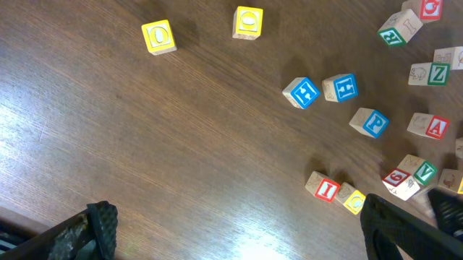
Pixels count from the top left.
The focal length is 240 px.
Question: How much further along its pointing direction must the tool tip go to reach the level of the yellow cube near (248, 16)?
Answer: 231 millimetres.

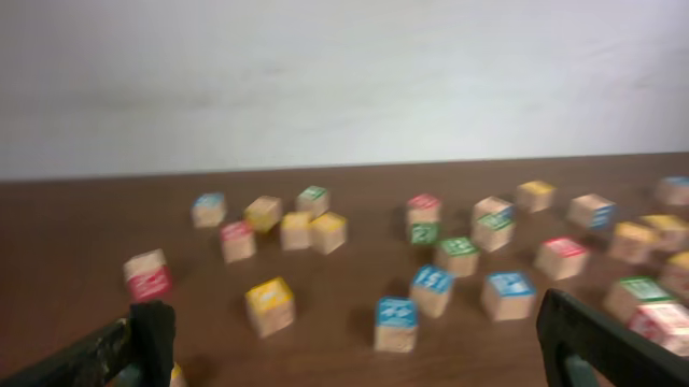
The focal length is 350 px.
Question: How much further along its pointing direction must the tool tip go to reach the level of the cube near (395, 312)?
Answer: 147 millimetres.

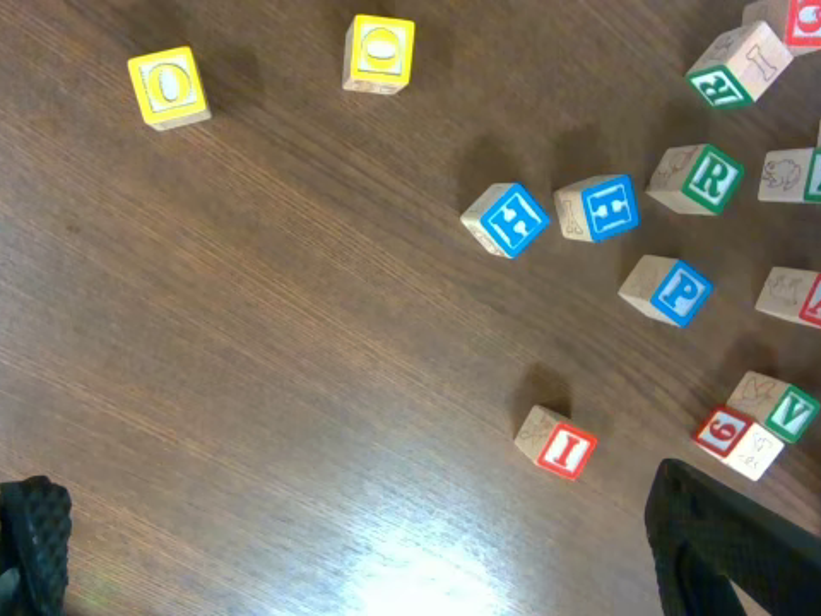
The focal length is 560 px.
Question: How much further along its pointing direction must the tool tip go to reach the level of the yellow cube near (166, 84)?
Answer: 212 millimetres.

